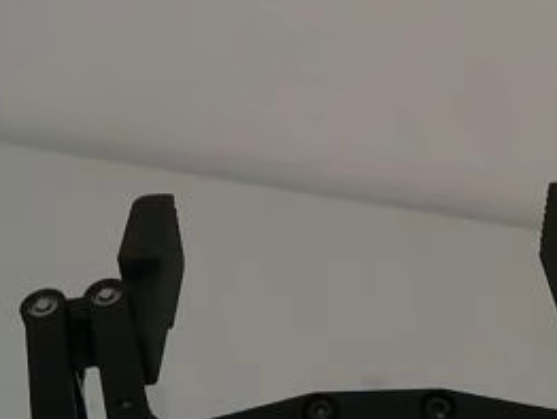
i need the depth for the point at (100, 49)
Give it in centimetres.
42.4

The point at (224, 54) and the point at (5, 343): distance? Give it in centimetres.
16.8

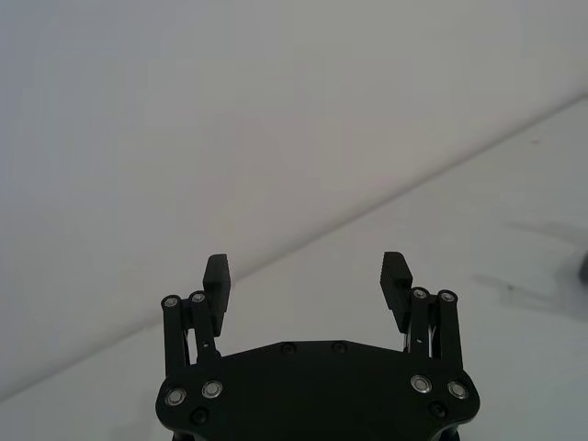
i need the depth for the point at (110, 383)
Give it in centimetres.
25.3

The point at (434, 403) and the point at (161, 93): distance? Give it in centimetres.
24.6

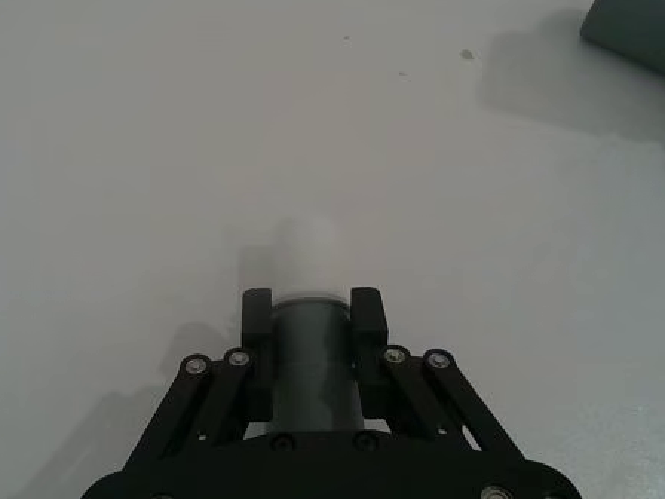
i need the depth for the point at (315, 124)
Give it in centimetres.
18.9

The point at (325, 370) and the point at (315, 124): distance? Give it in centimetres.
8.3

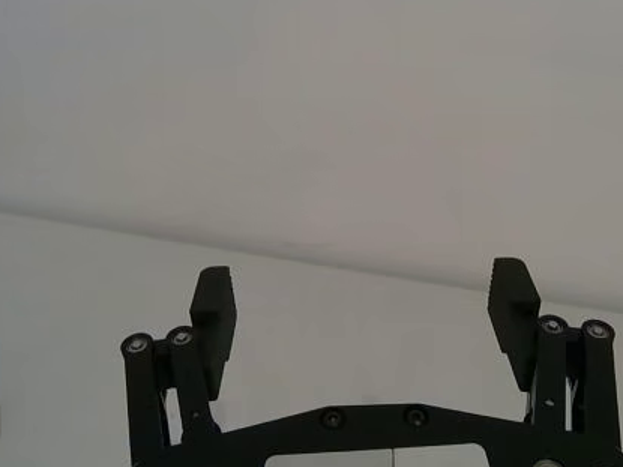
i need the depth for the point at (326, 380)
Give it in centimetres.
31.7

The point at (326, 380) and the point at (147, 239): distance? Give it in centimetres.
18.1

